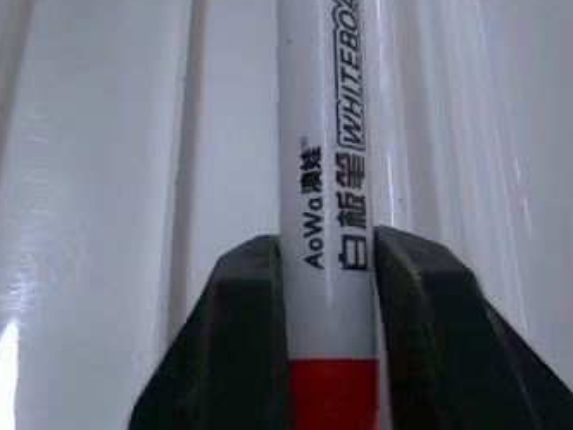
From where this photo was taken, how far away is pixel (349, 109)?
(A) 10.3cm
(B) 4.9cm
(A)
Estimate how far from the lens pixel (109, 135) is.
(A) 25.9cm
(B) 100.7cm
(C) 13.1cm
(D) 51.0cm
(C)
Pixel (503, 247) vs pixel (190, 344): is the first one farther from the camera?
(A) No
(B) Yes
(B)
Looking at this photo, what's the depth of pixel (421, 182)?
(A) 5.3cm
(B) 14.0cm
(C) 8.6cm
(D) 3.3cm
(B)
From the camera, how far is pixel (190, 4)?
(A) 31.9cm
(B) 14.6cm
(B)
